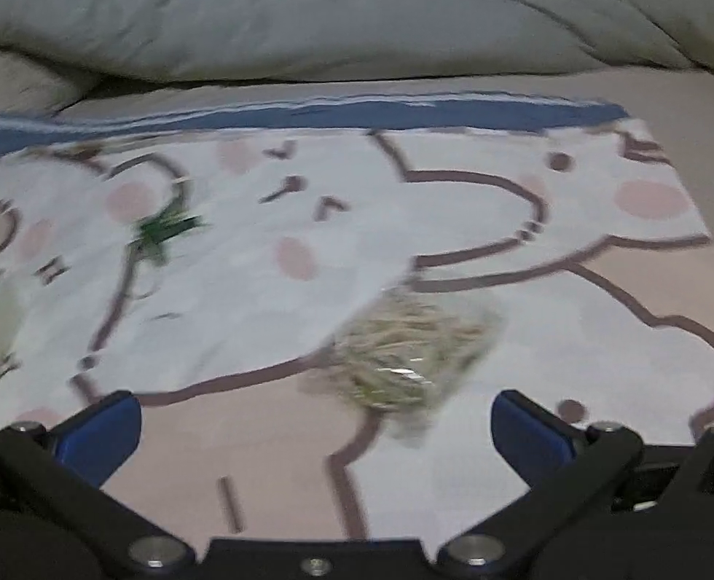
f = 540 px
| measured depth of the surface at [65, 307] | 15.5 inches |
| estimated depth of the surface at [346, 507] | 11.2 inches |
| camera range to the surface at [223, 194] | 17.9 inches |
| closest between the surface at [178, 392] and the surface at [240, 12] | The surface at [178, 392] |
